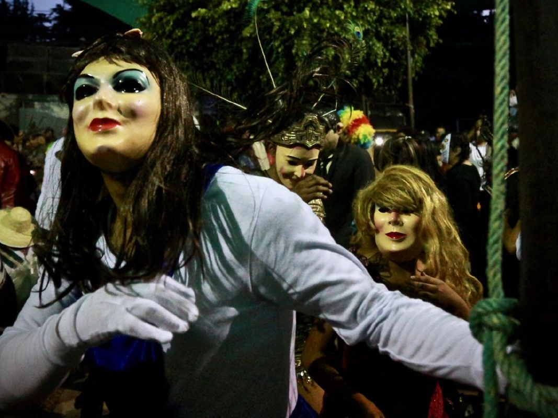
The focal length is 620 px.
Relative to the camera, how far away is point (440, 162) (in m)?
9.44

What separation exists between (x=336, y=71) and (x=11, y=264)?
6.78ft

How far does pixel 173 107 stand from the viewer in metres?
1.66

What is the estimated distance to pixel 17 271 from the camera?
122 inches

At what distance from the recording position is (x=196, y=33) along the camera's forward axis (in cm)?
1333

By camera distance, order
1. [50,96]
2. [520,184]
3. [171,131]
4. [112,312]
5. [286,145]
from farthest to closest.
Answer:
[50,96], [286,145], [171,131], [112,312], [520,184]

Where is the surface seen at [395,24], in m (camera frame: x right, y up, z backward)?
(2.67, 4.23, -14.22)

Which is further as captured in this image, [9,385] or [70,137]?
[70,137]

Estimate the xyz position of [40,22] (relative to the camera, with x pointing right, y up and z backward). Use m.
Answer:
(-10.74, 8.41, -28.20)

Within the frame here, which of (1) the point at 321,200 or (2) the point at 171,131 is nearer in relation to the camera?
(2) the point at 171,131

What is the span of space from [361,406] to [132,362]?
0.98 m

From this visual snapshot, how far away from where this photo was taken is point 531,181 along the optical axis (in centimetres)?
89

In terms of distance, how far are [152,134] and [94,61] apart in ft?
0.92

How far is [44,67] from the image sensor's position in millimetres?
19491

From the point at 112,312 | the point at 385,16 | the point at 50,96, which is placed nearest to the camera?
the point at 112,312

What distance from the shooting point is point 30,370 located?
150 centimetres

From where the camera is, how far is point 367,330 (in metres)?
1.39

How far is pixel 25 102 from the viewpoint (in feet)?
55.5

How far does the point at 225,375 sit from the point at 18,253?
2335 mm

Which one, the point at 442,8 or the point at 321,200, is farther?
the point at 442,8

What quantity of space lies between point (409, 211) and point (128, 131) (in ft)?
4.70

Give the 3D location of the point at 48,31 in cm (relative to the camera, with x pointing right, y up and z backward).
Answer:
(-1017, 787, -2772)

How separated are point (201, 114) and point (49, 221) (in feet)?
1.90
